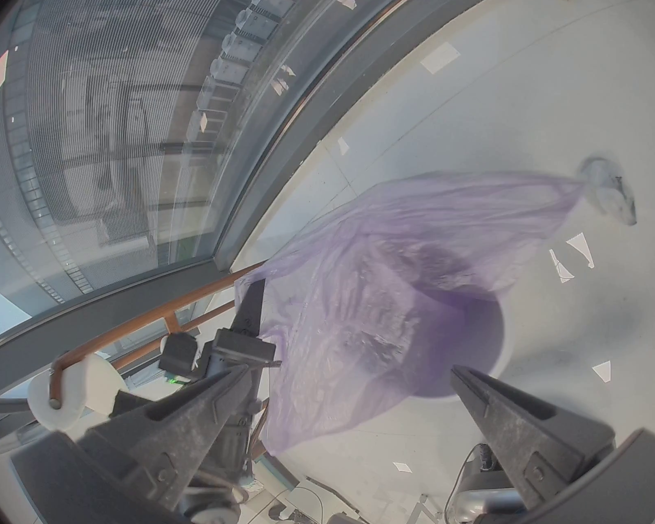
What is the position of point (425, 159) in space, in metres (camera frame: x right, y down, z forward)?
(0.184, -0.199, 0.358)

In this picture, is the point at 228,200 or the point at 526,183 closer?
the point at 526,183

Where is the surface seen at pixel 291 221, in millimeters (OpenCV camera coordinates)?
(-108, -119, 626)

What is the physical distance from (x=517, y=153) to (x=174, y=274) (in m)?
1.133

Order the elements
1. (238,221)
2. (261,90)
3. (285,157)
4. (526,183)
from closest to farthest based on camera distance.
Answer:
(526,183), (261,90), (285,157), (238,221)

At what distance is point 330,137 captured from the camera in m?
0.464

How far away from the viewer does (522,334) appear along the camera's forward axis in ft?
1.016

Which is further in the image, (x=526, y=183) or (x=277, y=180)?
(x=277, y=180)

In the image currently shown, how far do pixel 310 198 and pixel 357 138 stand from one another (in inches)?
7.78

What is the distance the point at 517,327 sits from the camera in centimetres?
31.5

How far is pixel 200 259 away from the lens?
0.886m

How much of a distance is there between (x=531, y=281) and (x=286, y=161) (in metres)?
0.600

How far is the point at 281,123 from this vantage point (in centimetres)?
47.1

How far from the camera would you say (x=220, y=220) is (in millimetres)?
741

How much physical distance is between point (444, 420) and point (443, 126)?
75.2 cm

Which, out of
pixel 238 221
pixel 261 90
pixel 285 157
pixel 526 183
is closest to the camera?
pixel 526 183

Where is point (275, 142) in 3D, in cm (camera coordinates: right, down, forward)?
(-14.0, -30.7, 50.4)

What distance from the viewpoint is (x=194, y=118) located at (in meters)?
0.347

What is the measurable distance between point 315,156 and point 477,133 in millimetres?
369

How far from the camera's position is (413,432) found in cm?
55.4

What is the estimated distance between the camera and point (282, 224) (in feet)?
2.146

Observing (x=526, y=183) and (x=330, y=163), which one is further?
(x=330, y=163)

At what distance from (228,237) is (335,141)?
0.559 meters
